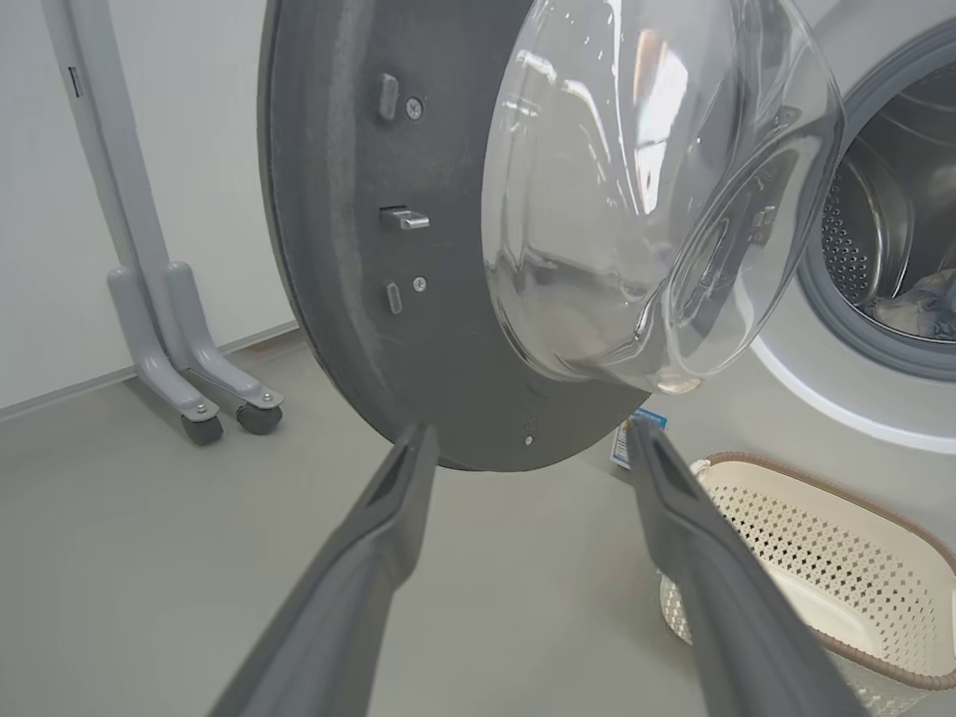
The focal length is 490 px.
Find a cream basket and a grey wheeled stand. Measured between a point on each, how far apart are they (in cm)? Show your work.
Cream basket: pixel (868, 576), depth ≈ 55.8 cm
Grey wheeled stand: pixel (174, 350), depth ≈ 71.6 cm
Difference across the image ≈ 96.8 cm
Depth difference = 71.6 - 55.8 = 15.8 cm
Distance = √(difference across the image² + depth difference²) = √(96.8² + 15.8²) = 98.1 cm
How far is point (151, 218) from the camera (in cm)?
64.4
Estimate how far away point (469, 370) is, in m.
0.28
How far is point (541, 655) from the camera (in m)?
0.51
